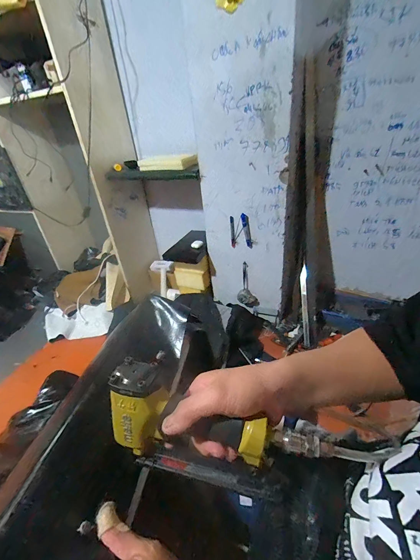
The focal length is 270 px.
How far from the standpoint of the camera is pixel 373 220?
3.579 feet

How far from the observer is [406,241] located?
3.558 ft

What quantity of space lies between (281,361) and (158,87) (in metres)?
1.17

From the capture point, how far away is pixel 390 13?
0.78 m

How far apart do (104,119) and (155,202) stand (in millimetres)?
407

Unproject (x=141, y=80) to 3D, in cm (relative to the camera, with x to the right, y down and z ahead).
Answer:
(-28.5, -83.4, 111.4)

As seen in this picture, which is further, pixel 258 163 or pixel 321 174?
pixel 321 174

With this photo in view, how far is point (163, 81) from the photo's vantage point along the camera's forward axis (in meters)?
1.01

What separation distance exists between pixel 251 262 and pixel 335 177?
465mm

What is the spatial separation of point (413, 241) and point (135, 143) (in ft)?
4.27

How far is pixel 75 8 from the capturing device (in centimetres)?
92.5

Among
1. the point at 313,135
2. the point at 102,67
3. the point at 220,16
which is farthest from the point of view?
the point at 102,67

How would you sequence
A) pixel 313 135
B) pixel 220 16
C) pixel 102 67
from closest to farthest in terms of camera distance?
pixel 220 16, pixel 313 135, pixel 102 67

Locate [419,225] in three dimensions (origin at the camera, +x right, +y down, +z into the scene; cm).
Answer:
(81.6, -21.4, 104.0)

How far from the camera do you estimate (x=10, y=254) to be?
5.058ft

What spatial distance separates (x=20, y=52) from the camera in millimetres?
1041

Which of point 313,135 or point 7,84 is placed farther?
point 7,84

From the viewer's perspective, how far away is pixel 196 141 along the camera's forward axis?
95.7cm

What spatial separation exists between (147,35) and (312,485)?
1.44m

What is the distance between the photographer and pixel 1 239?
4.911 feet

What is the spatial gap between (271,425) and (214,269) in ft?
3.08

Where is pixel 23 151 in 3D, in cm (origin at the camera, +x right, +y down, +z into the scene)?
(-85.4, -58.8, 122.0)

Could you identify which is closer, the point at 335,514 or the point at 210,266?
the point at 335,514
